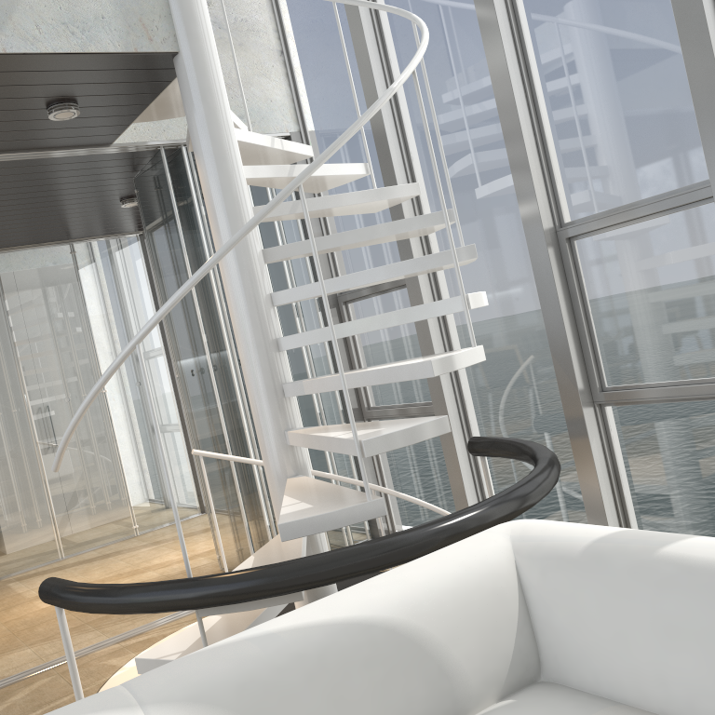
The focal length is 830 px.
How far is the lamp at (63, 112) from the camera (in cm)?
392.8
